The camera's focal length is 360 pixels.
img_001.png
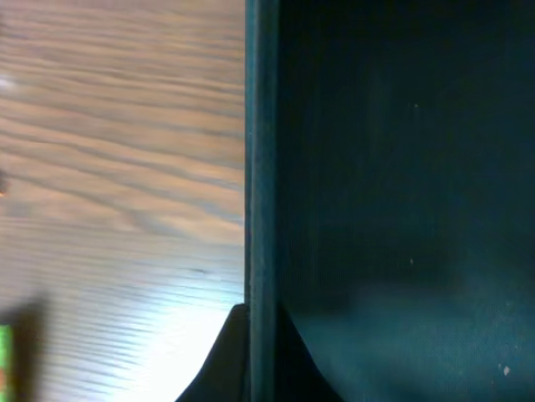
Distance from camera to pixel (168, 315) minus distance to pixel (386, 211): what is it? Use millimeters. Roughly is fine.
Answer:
about 61 mm
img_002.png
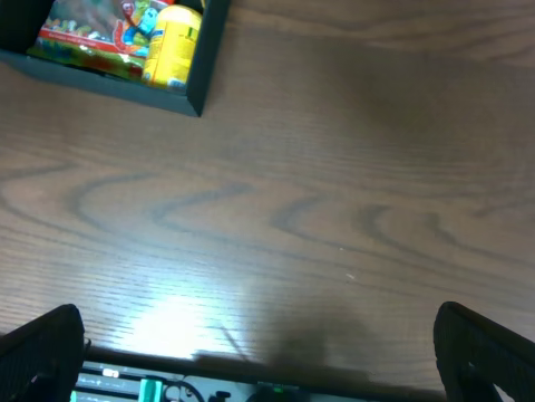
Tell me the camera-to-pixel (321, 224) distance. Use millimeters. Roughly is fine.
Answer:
about 412 mm
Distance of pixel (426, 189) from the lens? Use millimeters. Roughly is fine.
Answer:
about 418 mm
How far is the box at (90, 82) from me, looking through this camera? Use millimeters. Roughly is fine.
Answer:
about 374 mm
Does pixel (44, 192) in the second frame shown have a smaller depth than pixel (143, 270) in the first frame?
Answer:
no
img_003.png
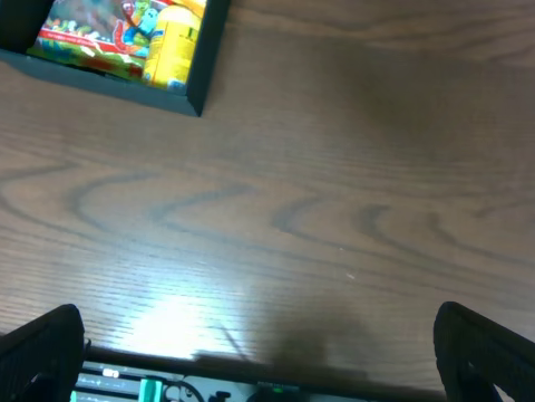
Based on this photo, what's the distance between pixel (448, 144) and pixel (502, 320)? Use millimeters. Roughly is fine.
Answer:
about 208 mm
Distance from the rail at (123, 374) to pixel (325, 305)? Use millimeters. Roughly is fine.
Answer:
about 233 mm
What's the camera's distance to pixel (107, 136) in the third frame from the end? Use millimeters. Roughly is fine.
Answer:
about 215 mm
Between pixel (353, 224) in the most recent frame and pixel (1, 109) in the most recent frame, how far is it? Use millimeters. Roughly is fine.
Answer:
about 423 mm
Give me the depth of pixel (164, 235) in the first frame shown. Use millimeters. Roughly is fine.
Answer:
about 208 mm
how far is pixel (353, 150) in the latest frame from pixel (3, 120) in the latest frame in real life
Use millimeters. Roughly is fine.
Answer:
about 403 mm
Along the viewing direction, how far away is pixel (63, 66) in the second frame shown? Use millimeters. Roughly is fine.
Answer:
about 334 mm
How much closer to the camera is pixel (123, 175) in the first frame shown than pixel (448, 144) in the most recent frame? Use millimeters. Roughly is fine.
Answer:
208 mm
